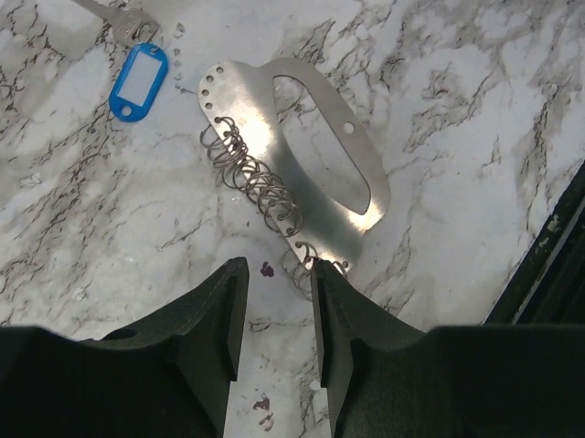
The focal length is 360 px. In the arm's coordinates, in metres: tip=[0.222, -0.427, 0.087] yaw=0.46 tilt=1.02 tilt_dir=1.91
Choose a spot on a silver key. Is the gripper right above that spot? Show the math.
Silver key: pixel (134, 26)
Where the gripper would land: (263, 269)
Error right in the picture ~ -0.080 m
Error up in the picture ~ 0.146 m
Picture right, in the arm's axes = (cos(yaw), sin(yaw)) = (cos(0.46), sin(0.46)) = (0.896, 0.444)
Picture up, in the arm's axes = (-sin(yaw), cos(yaw)) = (-0.444, 0.896)
Move = error right * picture right + error up * picture up = -0.080 * (0.896, 0.444) + 0.146 * (-0.444, 0.896) = (-0.137, 0.095) m
Target = tip + move = (0.222, -0.427) + (-0.137, 0.095) = (0.085, -0.332) m
Distance to move = sqrt((-0.137)**2 + 0.095**2) = 0.167 m
Lined up (within 0.02 m)? 0.167 >= 0.02, so no
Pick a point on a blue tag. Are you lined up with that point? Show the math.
Blue tag: pixel (144, 68)
Where the gripper would land: (263, 269)
Error right in the picture ~ -0.072 m
Error up in the picture ~ 0.118 m
Picture right, in the arm's axes = (cos(yaw), sin(yaw)) = (cos(0.46), sin(0.46)) = (0.896, 0.444)
Picture up, in the arm's axes = (-sin(yaw), cos(yaw)) = (-0.444, 0.896)
Move = error right * picture right + error up * picture up = -0.072 * (0.896, 0.444) + 0.118 * (-0.444, 0.896) = (-0.117, 0.074) m
Target = tip + move = (0.222, -0.427) + (-0.117, 0.074) = (0.105, -0.353) m
Distance to move = sqrt((-0.117)**2 + 0.074**2) = 0.138 m
Lined up (within 0.02 m)? 0.138 >= 0.02, so no
